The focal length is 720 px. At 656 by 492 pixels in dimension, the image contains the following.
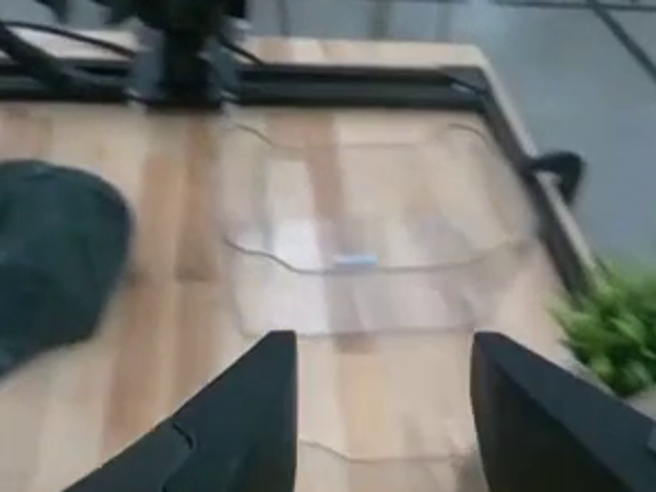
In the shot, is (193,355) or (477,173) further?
(477,173)

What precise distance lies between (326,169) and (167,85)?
223 millimetres

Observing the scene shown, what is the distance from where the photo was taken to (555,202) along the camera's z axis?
2.446 feet

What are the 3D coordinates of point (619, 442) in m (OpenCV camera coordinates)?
(0.028, 0.019, 0.071)

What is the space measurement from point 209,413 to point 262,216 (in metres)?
0.638

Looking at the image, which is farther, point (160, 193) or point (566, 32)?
point (566, 32)

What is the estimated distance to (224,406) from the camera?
0.078m

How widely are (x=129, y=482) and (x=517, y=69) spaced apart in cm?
290.6

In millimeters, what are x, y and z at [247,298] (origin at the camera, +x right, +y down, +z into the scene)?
(-71, 45, 628)

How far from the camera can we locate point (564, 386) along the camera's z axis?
0.279 feet

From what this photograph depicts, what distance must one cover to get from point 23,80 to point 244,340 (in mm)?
452

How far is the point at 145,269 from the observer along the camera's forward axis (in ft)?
2.103

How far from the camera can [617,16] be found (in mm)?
3236

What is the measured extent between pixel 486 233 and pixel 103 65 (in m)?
0.494

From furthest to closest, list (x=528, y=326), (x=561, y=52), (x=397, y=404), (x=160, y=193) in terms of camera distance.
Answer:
(x=561, y=52), (x=160, y=193), (x=528, y=326), (x=397, y=404)

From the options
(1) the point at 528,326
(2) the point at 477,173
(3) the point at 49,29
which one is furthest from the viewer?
(3) the point at 49,29

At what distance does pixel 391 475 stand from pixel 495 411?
44.4 cm

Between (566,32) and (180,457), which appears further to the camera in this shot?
(566,32)

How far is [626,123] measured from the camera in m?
2.559

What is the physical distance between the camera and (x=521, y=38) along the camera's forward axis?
2.980m

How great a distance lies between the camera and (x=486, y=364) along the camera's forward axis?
98 mm

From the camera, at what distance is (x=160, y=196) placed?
0.719 m

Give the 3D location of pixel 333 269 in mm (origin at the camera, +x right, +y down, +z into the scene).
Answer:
(5, 21, 665)
